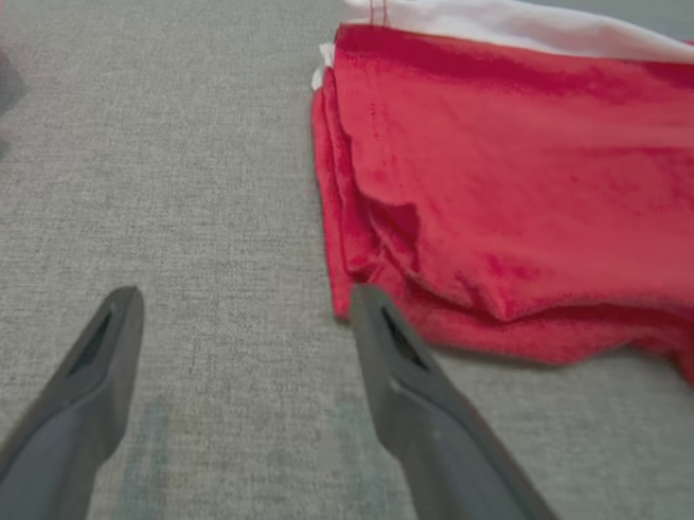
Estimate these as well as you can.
> If you stretched a string from point (646, 407) straight to point (614, 440), how long would it be in mm?
14
> Which object lies further away from the lens, point (73, 97) or point (646, 407)?
point (73, 97)
> Say how much deeper point (406, 78) sits than point (527, 356). Answer in mm.
60
> How far does the camera sit from point (614, 440) in mm?
136
> Check whether the distance from the camera to point (379, 34) exceeds 82 millimeters. Yes or no?
yes
> i need the depth for point (520, 246)
Answer in mm.
154
